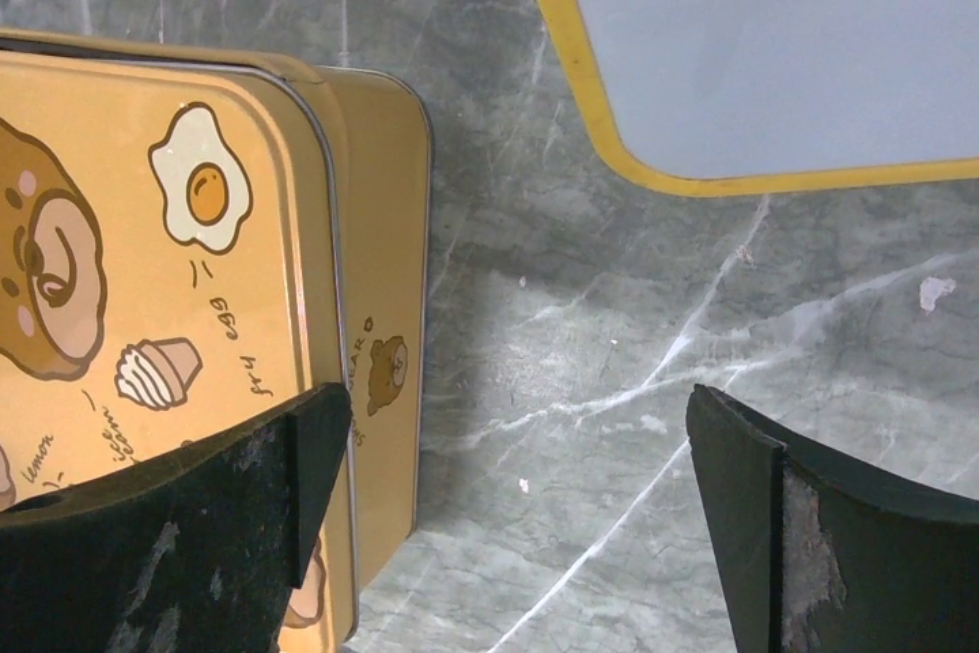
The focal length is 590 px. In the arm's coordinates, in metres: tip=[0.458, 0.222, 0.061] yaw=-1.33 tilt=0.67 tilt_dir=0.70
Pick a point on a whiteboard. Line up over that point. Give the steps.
Whiteboard: pixel (763, 87)
Where the gripper would land: (570, 344)
Offset right in the image ≈ 0.053 m
Offset up in the image ≈ 0.072 m
Image right, in the arm's axes = (cos(yaw), sin(yaw)) = (cos(-1.33), sin(-1.33)) = (0.238, -0.971)
Image up, in the arm's axes = (-sin(yaw), cos(yaw)) = (0.971, 0.238)
Move = offset right × image right + offset up × image up = 0.053 × (0.238, -0.971) + 0.072 × (0.971, 0.238) = (0.083, -0.034) m
New position = tip + move = (0.458, 0.222) + (0.083, -0.034) = (0.541, 0.188) m
Length of the move = √(0.083² + (-0.034)²) = 0.090 m
Already lined up (within 0.02 m)? 0.090 ≥ 0.02, so no
